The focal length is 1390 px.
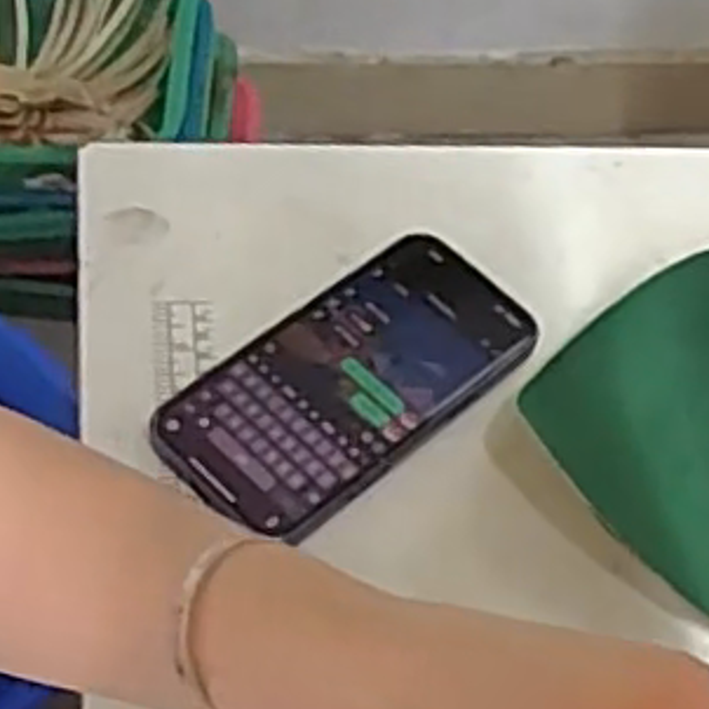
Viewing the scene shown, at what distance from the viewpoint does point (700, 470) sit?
0.581 meters

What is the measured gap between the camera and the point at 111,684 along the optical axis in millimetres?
400

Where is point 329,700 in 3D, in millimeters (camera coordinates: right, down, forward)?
(-6, 84, 337)

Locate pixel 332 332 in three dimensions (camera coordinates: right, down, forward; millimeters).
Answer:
(-9, -9, 593)

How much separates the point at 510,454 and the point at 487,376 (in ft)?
0.124

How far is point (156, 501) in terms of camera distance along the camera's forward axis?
0.402 metres

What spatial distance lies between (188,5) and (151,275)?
2.888 feet

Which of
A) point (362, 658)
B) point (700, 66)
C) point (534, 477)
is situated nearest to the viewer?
point (362, 658)

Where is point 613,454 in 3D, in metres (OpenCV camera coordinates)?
(0.108, 0.041, 0.571)

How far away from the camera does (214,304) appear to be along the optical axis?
61.1 cm

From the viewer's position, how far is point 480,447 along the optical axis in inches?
22.66

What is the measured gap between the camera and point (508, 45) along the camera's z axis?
1.761 m

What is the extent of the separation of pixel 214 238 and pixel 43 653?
26.9 centimetres

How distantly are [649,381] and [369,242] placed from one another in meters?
0.144

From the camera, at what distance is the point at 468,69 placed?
176.9 centimetres

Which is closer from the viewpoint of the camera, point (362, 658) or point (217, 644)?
point (362, 658)

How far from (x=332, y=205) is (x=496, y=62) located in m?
1.175

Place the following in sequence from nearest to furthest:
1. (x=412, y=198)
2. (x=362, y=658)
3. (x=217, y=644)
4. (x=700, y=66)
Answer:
(x=362, y=658) < (x=217, y=644) < (x=412, y=198) < (x=700, y=66)

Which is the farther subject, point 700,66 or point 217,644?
point 700,66

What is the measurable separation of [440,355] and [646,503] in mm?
107

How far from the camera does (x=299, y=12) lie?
65.18 inches

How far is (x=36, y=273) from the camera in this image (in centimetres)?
143.7
